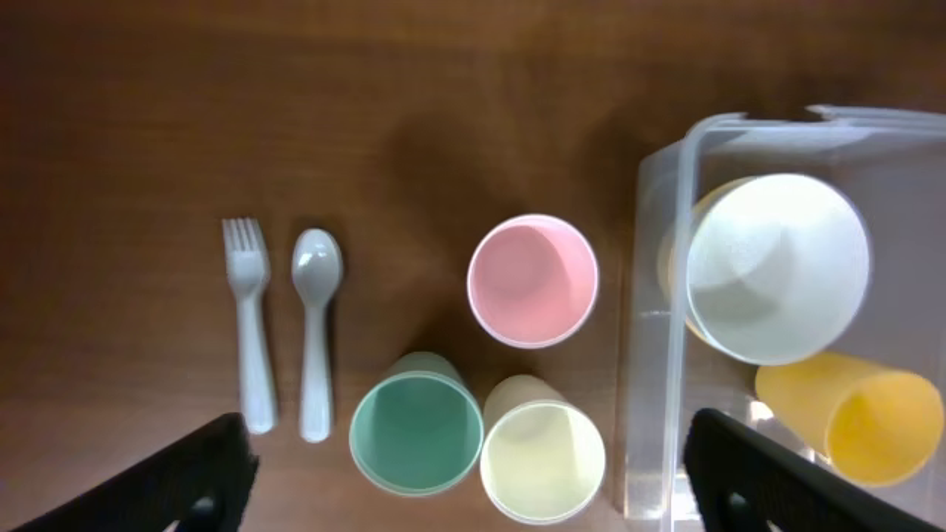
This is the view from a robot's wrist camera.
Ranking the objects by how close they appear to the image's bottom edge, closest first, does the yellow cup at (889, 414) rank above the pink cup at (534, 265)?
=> Yes.
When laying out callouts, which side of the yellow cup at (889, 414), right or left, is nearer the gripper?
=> Left.
